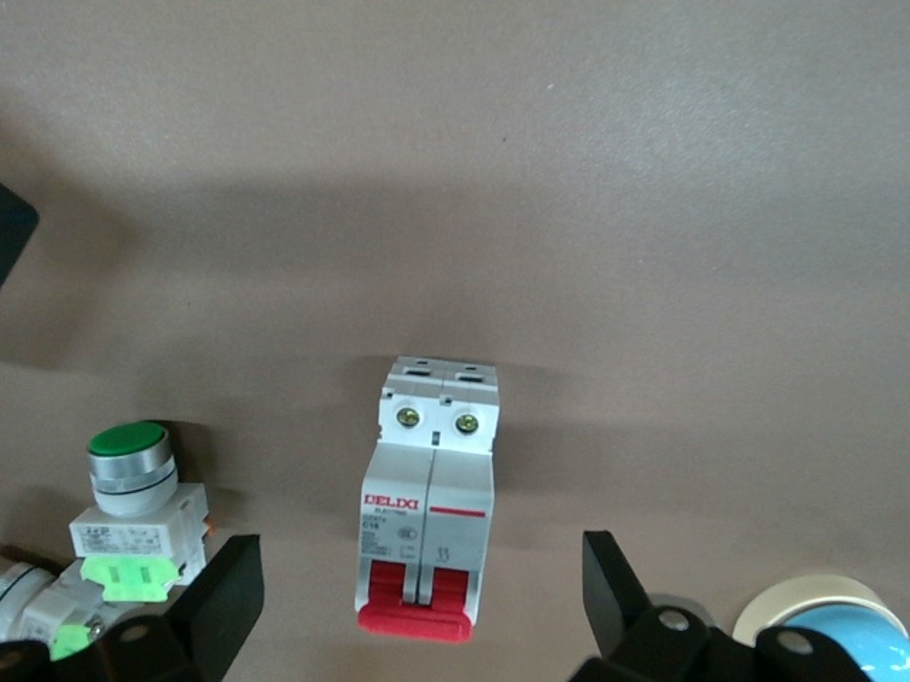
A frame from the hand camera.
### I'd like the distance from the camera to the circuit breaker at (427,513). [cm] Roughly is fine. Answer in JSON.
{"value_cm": 15}

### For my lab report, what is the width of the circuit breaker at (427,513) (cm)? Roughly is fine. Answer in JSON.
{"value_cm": 4}

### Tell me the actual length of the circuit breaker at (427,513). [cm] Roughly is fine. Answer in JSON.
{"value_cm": 9}

